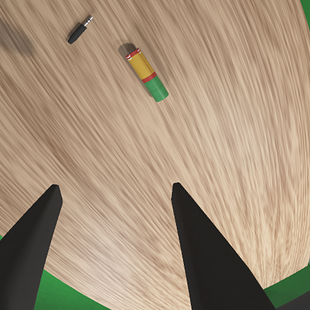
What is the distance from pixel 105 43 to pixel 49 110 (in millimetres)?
110

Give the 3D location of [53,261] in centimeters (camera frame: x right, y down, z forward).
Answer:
(-22.1, 23.8, 41.0)

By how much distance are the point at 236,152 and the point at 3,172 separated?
1.196 feet

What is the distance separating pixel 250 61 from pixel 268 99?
0.207 ft

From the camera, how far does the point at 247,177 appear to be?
1.126 ft

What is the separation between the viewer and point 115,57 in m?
0.233

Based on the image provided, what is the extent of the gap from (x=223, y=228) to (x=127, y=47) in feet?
1.175

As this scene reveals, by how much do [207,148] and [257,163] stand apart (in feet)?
0.319

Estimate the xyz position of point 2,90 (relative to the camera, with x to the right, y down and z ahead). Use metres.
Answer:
(-0.197, -0.085, 0.228)

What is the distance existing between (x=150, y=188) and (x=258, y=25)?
280mm

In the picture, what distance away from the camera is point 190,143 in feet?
0.984

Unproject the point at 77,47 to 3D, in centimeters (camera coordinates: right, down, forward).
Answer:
(-8.7, -12.4, 22.0)

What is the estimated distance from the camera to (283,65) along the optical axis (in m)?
0.255

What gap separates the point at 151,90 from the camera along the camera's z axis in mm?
241

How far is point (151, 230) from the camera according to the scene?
38.0cm

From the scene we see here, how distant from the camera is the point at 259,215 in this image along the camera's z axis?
39.9 centimetres

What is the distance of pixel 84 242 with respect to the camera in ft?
1.253

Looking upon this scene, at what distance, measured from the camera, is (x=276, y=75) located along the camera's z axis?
0.261 m
